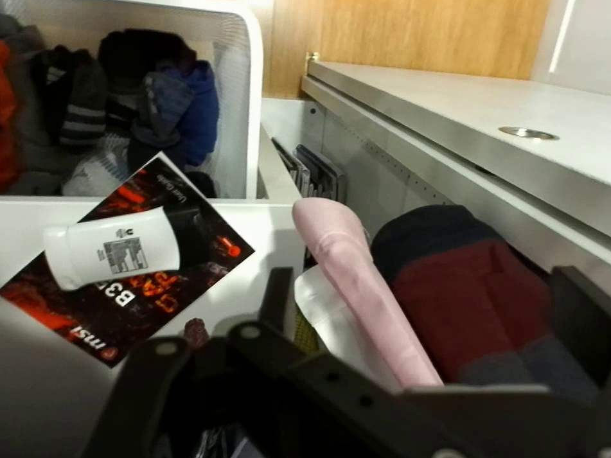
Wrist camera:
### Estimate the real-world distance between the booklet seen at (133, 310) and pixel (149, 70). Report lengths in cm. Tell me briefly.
The 3D distance between the booklet seen at (133, 310) and pixel (149, 70) comes to 28.5 centimeters.

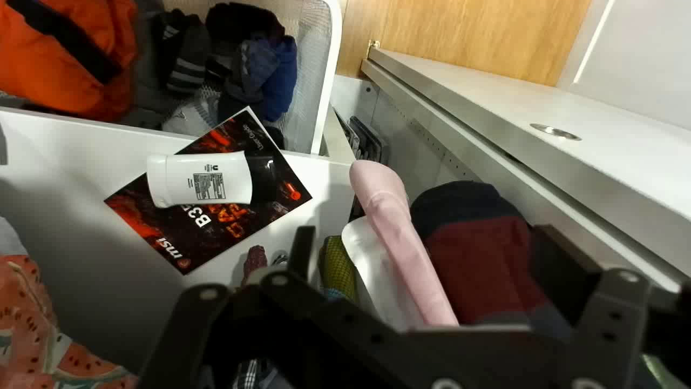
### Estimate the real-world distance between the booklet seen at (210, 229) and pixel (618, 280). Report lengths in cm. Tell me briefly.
The 3D distance between the booklet seen at (210, 229) and pixel (618, 280) comes to 48.6 centimeters.

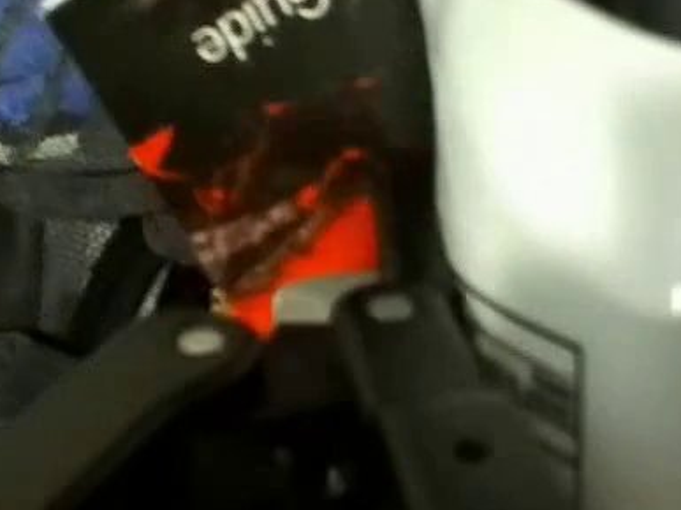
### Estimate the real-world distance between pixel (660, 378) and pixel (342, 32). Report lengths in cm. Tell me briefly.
The 3D distance between pixel (660, 378) and pixel (342, 32) comes to 6.3 centimeters.

